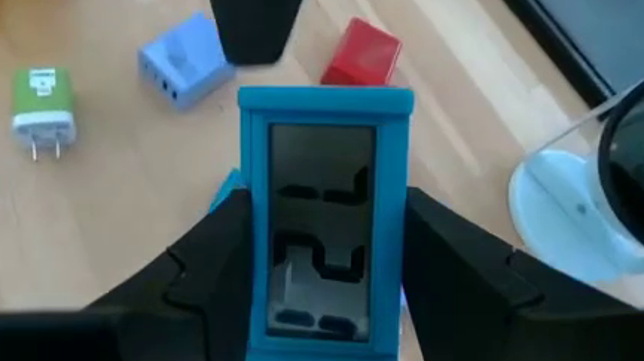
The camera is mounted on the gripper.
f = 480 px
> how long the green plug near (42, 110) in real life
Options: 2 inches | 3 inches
2 inches
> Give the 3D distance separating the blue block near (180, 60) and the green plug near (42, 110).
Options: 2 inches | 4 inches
4 inches
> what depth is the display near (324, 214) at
4 inches
